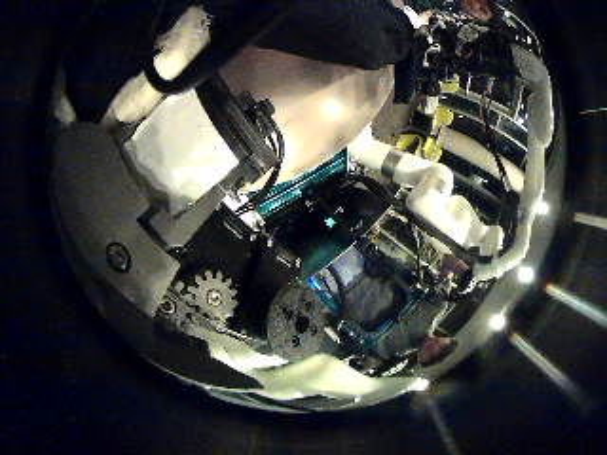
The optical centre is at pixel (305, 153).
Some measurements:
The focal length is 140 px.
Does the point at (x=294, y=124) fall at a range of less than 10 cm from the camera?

no

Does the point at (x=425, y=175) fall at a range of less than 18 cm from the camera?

no

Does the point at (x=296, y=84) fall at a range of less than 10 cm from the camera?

no

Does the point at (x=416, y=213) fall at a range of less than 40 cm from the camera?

yes

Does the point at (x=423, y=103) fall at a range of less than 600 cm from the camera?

yes

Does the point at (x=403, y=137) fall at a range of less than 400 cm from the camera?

yes

